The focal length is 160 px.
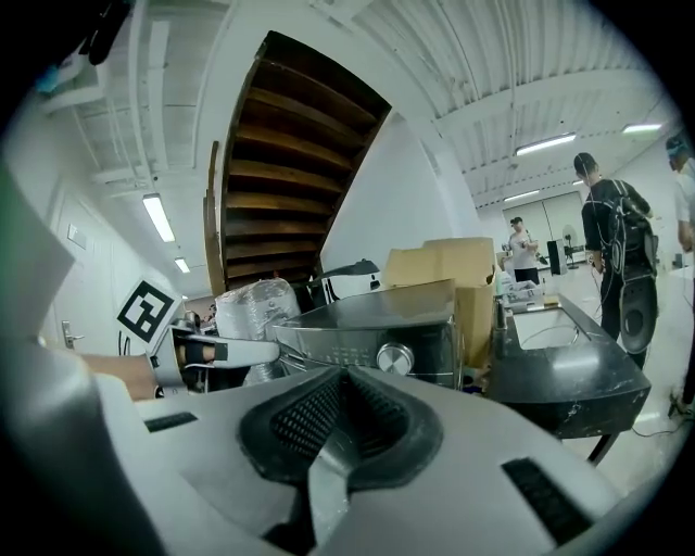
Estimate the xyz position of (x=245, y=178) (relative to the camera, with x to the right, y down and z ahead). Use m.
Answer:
(-0.791, -0.815, 1.035)

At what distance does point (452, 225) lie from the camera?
3.966 feet

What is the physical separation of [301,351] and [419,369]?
326mm

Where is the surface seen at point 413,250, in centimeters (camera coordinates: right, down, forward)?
(38.3, -19.2, 91.3)

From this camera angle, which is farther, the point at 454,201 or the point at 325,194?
the point at 325,194

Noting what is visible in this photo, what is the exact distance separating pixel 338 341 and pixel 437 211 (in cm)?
137.3

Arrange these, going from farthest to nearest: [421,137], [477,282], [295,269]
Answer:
[295,269], [421,137], [477,282]

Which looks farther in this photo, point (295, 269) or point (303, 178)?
point (295, 269)

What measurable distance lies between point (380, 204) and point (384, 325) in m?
1.493

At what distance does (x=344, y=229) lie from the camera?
1.851m

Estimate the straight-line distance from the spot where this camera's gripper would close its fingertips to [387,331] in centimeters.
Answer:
19.6

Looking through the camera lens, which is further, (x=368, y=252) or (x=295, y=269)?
(x=295, y=269)

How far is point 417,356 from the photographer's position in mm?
257

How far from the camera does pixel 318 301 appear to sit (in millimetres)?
1580

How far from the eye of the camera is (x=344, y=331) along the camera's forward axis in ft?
1.106

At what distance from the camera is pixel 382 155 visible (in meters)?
1.345

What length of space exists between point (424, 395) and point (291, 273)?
90.13 inches

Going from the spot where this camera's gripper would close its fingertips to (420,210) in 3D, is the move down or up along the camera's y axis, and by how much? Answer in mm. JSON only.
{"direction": "up", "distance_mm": 687}

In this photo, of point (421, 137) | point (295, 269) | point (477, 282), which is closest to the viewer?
point (477, 282)

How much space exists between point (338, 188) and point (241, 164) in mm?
996

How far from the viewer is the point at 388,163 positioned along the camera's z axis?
133.8 cm

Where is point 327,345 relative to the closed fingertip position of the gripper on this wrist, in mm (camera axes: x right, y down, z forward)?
(-41, 95, 266)

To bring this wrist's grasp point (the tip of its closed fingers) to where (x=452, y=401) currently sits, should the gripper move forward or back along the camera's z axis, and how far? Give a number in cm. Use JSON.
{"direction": "back", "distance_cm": 4.9}

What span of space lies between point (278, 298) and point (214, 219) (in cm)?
130.7

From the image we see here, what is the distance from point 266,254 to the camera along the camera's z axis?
5.570 feet

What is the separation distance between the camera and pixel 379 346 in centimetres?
29.3

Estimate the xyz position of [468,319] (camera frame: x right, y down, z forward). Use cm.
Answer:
(54.9, 16.7, 64.0)
